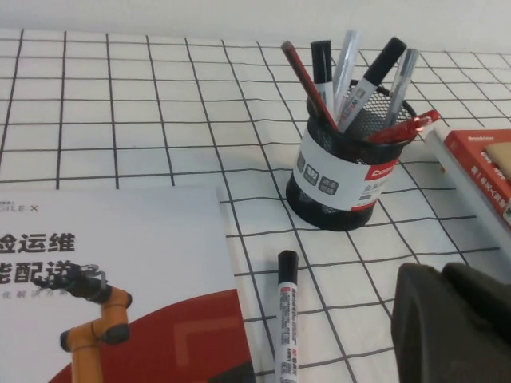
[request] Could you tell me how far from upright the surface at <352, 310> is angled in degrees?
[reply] 90 deg
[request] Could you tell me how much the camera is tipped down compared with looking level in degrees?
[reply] 42 deg
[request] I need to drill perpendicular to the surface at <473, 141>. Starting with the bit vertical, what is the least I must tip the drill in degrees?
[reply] 2 deg
